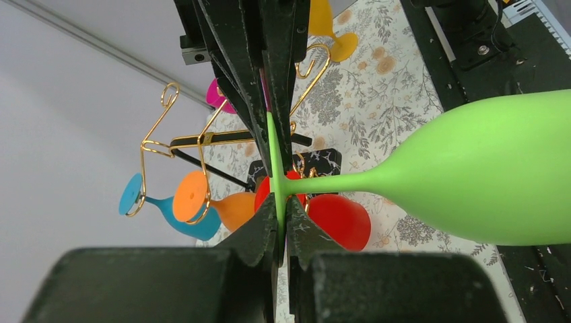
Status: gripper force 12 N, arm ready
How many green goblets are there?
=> There is one green goblet.
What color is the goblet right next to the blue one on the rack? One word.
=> Orange
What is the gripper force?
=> 12 N
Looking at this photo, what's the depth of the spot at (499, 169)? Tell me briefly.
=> About 12.0cm from the camera.
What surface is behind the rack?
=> It is a pale surface with a floral pattern.
